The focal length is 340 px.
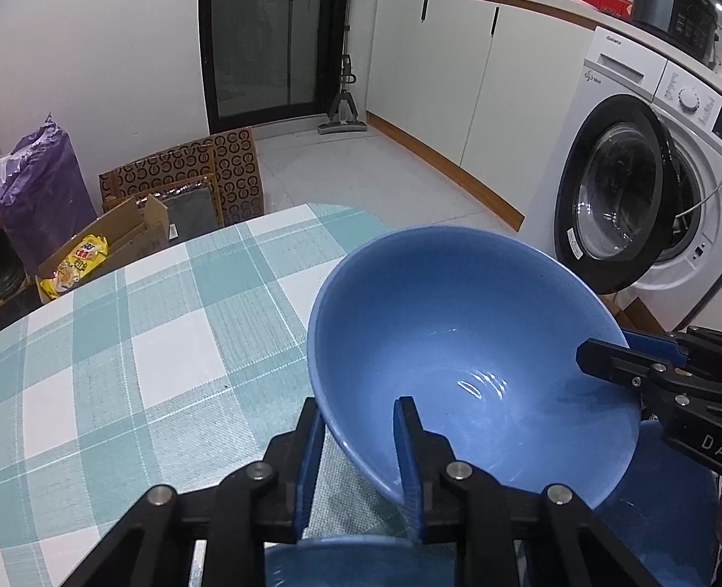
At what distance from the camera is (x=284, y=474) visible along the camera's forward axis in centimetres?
7.5

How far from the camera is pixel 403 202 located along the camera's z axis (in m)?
1.250

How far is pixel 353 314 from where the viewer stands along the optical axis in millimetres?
169

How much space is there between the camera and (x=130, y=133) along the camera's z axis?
704mm

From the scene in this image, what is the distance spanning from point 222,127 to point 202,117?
0.734m

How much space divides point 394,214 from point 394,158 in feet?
1.610

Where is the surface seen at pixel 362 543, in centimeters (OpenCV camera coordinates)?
(0.1, 9.5, 10.1)

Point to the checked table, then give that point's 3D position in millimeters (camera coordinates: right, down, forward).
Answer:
[118,351], at (-219, 47, 239)

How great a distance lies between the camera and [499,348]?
20.6 centimetres

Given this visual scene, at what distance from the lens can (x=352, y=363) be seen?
0.547ft

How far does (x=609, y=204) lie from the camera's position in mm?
705

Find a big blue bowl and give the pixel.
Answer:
[449,339]

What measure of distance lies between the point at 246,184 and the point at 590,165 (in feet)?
3.308

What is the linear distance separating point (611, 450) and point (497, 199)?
1.261 metres

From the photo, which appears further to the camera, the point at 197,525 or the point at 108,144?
the point at 108,144

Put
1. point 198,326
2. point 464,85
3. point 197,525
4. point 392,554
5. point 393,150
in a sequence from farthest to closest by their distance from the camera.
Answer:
point 393,150 > point 464,85 > point 198,326 > point 392,554 > point 197,525

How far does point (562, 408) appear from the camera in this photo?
16.2 cm

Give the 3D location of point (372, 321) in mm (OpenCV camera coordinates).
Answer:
(6, 15, 184)

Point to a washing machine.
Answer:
(661, 203)

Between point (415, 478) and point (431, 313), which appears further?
point (431, 313)
